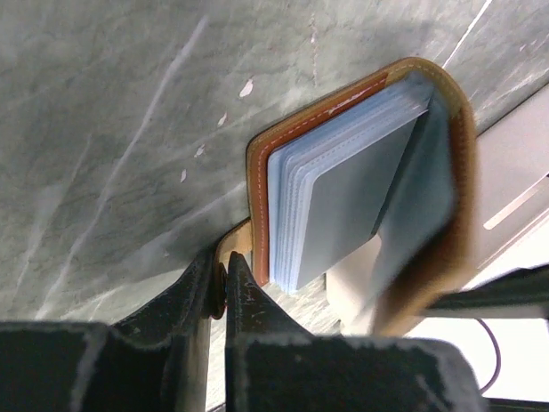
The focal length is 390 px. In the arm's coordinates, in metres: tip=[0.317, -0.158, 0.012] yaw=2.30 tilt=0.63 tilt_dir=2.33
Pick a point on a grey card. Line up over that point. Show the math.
Grey card: at (343, 198)
Where the gripper would land: (215, 250)
Error right in the picture ≈ 0.043 m
Error up in the picture ≈ 0.022 m
Picture right, in the arm's axes = (cos(yaw), sin(yaw)) = (cos(2.30), sin(2.30)) = (-0.666, 0.746)
Picture up, in the arm's axes = (-sin(yaw), cos(yaw)) = (-0.746, -0.666)
Move = error right * picture right + error up * picture up = 0.043 * (-0.666, 0.746) + 0.022 * (-0.746, -0.666) = (-0.045, 0.017) m
New position = tip + move = (0.317, -0.158) + (-0.045, 0.017) = (0.272, -0.141) m
Distance to move = sqrt((-0.045)^2 + 0.017^2) = 0.048 m
Already lined up (within 0.02 m)? 0.048 >= 0.02, so no
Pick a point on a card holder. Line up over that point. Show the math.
Card holder: at (260, 207)
Where the gripper would land: (215, 250)
Error right in the picture ≈ 0.015 m
Error up in the picture ≈ 0.023 m
Picture right, in the arm's axes = (cos(yaw), sin(yaw)) = (cos(2.30), sin(2.30)) = (-0.666, 0.746)
Picture up, in the arm's axes = (-sin(yaw), cos(yaw)) = (-0.746, -0.666)
Move = error right * picture right + error up * picture up = 0.015 * (-0.666, 0.746) + 0.023 * (-0.746, -0.666) = (-0.027, -0.004) m
New position = tip + move = (0.317, -0.158) + (-0.027, -0.004) = (0.290, -0.162) m
Distance to move = sqrt((-0.027)^2 + (-0.004)^2) = 0.027 m
Already lined up (within 0.02 m)? 0.027 >= 0.02, so no
